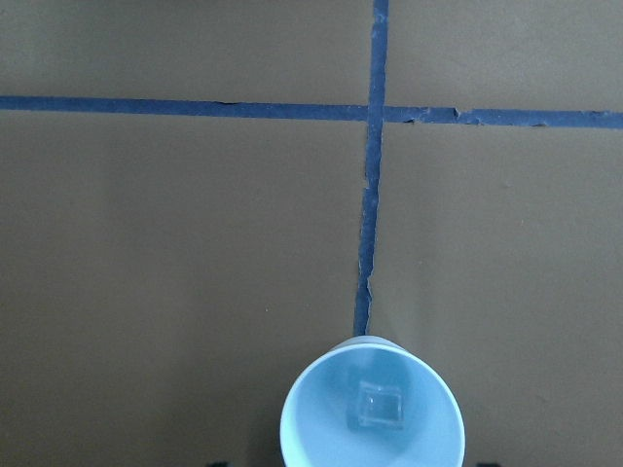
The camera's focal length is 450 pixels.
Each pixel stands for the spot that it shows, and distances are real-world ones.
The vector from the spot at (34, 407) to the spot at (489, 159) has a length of 33.1 cm.
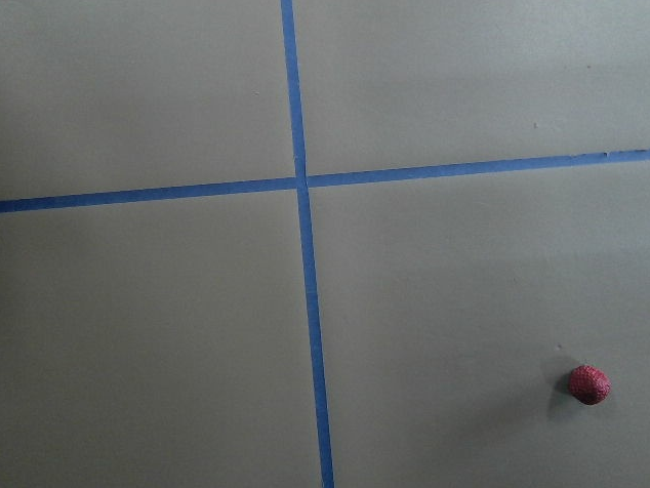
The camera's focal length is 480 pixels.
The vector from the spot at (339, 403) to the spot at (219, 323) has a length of 12.0 cm.
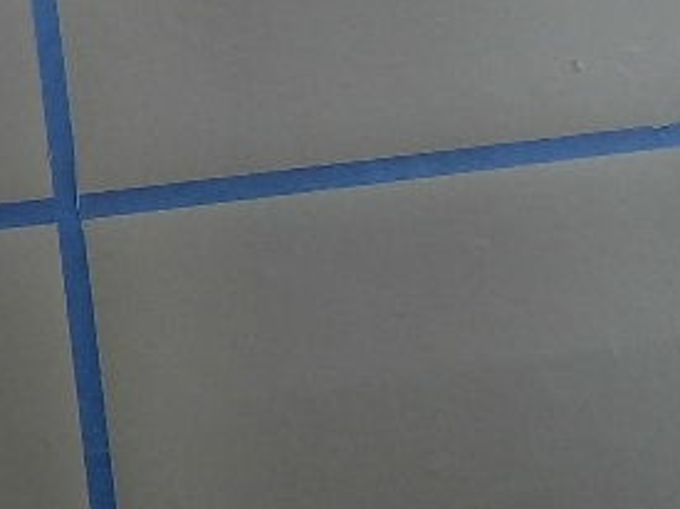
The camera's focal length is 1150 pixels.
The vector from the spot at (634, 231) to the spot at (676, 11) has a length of 9.2 cm.
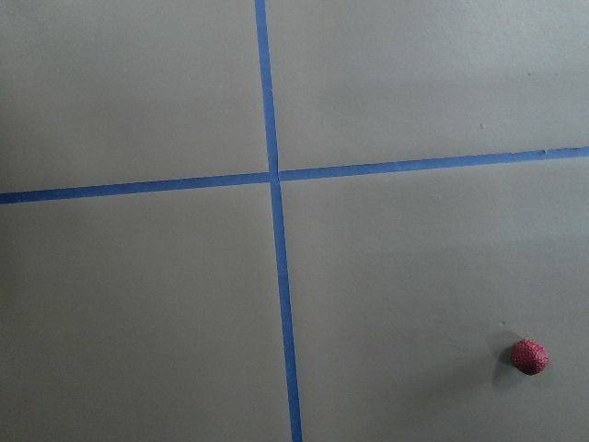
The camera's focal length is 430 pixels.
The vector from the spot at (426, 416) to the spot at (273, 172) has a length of 27.2 cm.
